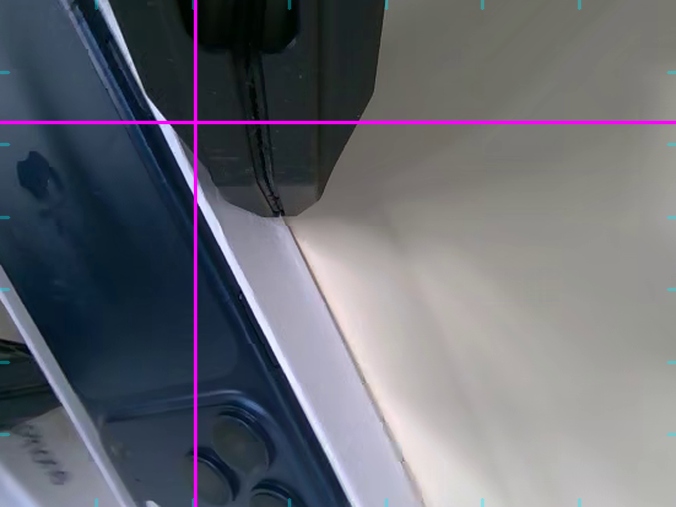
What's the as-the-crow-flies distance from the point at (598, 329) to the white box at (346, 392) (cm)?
About 5.3 cm
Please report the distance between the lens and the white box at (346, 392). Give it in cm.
About 10.9 cm
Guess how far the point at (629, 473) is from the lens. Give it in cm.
About 10.1 cm
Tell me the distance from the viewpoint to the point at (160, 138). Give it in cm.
About 8.8 cm
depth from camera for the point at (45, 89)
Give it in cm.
About 8.9 cm
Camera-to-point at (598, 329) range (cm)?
About 9.3 cm
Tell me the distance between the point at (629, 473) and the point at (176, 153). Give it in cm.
About 11.1 cm
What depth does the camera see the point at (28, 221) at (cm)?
About 10.7 cm
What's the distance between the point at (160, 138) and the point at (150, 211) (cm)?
About 1.4 cm
